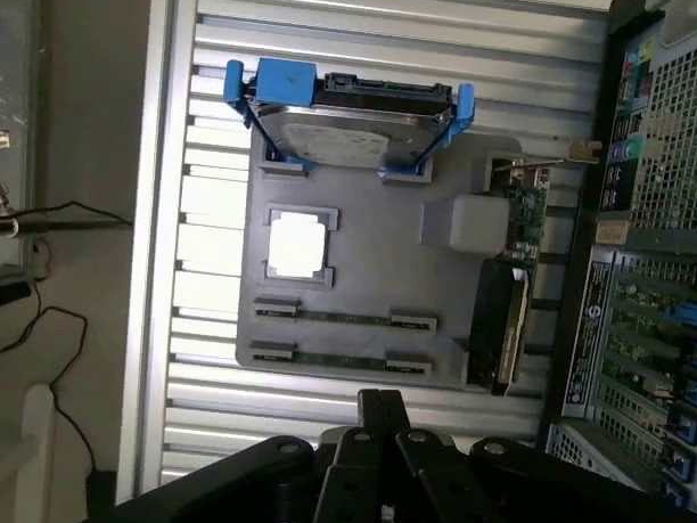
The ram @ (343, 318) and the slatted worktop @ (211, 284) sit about 11.5cm from each other.
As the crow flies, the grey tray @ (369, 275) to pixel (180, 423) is 21.0cm.
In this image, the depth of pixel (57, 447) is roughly 126.7cm.
